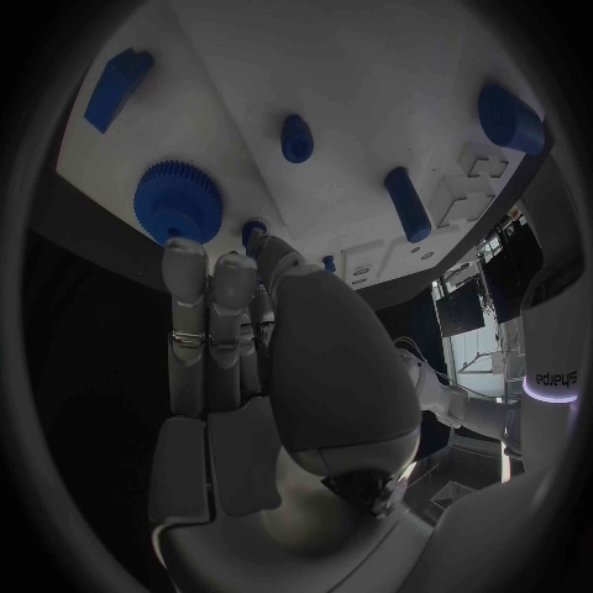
**Question:** Taking point <258, 203> as the closer one, how much farther is point <157, 273>?
**Answer:** 5.2 cm

**Question:** What's the depth of the blue toothed gear near <177, 199> in this frame?
**Answer:** 7.5 cm

**Question:** Point <155, 222> — depth?
**Answer:** 7.5 cm

